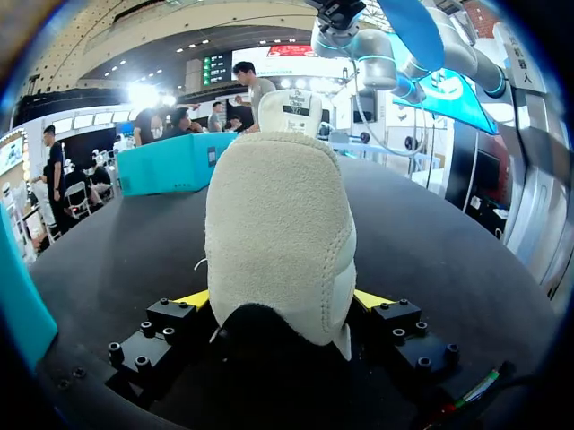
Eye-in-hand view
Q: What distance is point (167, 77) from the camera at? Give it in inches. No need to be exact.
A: 165
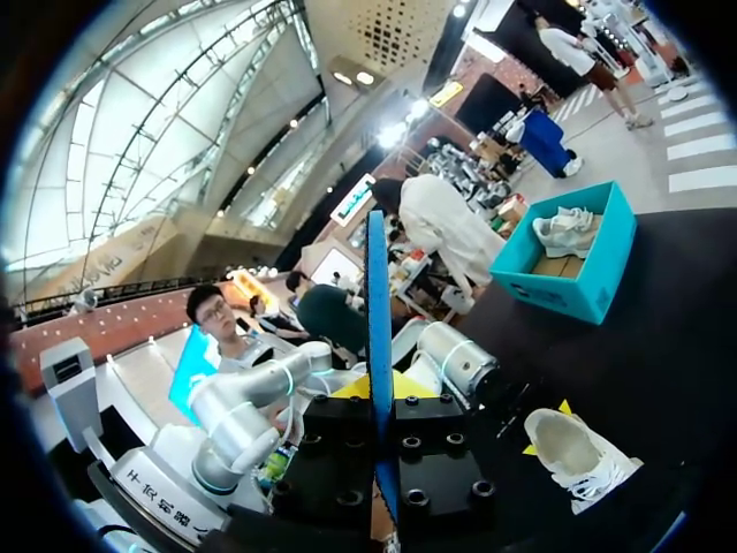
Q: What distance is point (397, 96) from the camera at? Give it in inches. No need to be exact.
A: 203
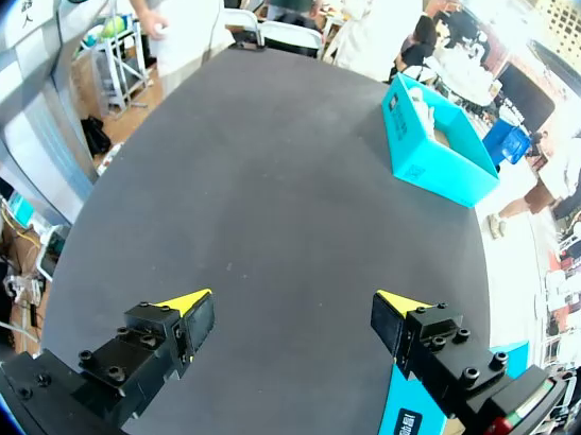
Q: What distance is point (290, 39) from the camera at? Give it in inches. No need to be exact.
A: 45
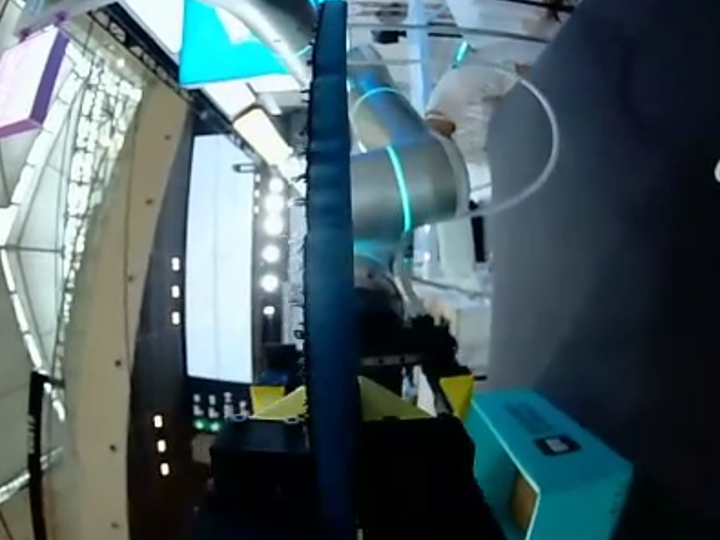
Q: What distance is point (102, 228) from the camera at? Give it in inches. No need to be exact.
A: 183
